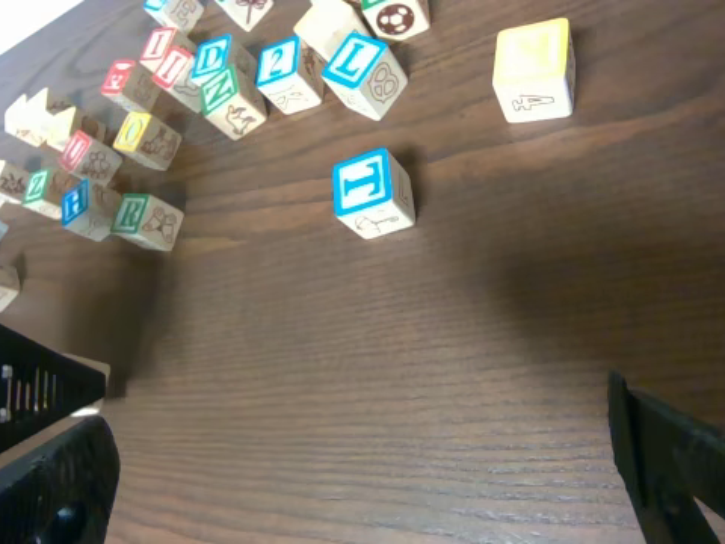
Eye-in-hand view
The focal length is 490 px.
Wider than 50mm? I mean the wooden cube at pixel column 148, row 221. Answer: no
